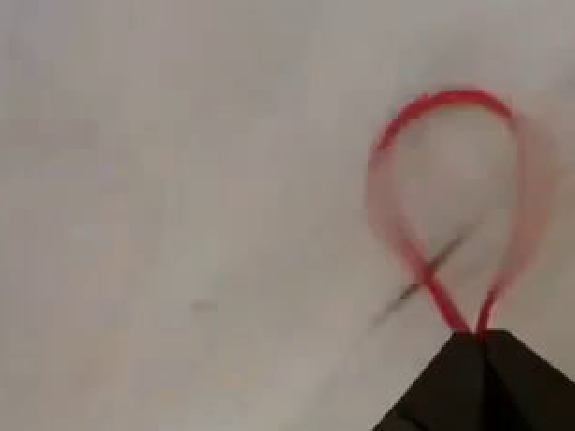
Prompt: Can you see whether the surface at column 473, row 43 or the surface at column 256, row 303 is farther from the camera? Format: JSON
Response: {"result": "surface at column 256, row 303"}

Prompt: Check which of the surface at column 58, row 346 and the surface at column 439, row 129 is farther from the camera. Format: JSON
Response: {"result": "surface at column 58, row 346"}

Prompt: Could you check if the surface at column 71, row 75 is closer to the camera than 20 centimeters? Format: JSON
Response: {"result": true}

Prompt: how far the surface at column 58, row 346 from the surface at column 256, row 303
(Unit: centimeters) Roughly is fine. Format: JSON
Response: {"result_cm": 5}

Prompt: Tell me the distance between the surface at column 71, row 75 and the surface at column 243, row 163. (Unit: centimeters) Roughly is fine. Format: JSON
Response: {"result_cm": 4}

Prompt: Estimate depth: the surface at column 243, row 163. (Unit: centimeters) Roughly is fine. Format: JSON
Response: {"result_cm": 14}

